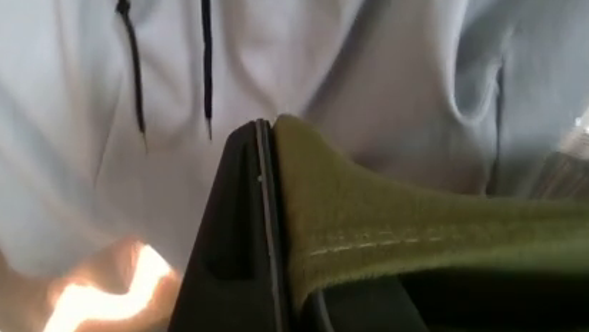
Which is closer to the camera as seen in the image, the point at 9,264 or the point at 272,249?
the point at 272,249

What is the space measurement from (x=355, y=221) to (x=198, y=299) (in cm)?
3.3

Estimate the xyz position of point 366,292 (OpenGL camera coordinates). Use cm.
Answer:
(1.1, -2.1, -8.1)

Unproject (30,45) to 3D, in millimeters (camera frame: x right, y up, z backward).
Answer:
(-167, 77, -279)

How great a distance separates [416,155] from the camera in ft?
0.855

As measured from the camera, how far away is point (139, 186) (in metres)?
0.364

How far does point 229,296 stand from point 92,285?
88.2 cm

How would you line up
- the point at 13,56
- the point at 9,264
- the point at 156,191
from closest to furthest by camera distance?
1. the point at 13,56
2. the point at 156,191
3. the point at 9,264

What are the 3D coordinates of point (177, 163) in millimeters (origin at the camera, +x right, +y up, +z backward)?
(-91, 2, -358)

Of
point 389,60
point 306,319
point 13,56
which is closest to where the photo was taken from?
point 306,319

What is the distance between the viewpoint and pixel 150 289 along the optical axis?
940 millimetres

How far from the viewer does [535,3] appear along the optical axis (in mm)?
214

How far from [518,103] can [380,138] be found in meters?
0.066

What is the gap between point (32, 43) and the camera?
27.9cm

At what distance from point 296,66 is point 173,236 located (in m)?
0.205

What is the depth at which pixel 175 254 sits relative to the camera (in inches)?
15.87

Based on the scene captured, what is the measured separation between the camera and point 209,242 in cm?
8.9

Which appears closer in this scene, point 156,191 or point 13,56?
point 13,56

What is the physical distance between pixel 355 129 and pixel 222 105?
0.287ft

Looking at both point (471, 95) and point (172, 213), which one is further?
point (172, 213)

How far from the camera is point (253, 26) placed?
0.826 ft

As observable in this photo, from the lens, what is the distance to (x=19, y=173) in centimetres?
41.3

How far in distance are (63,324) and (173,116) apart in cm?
74.5
